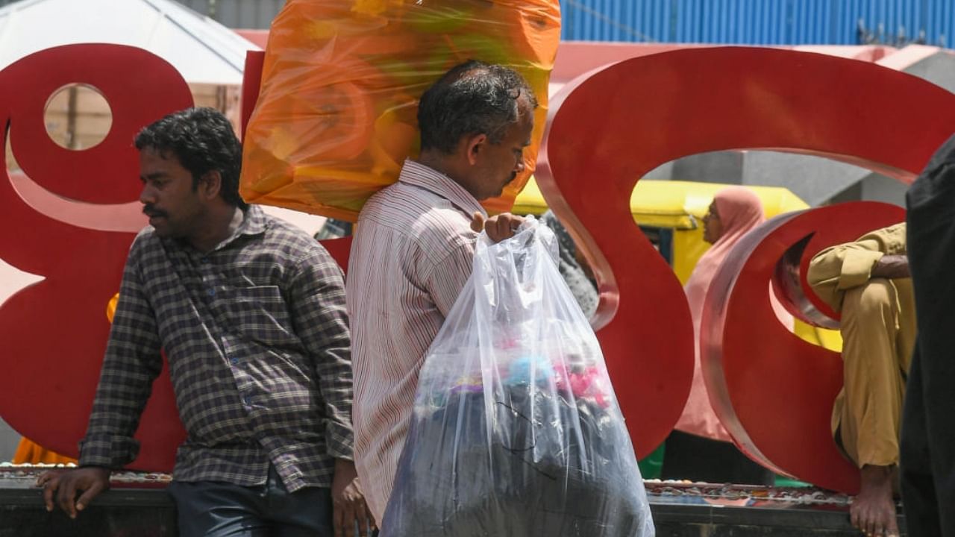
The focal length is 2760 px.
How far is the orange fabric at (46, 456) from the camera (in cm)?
1128.1
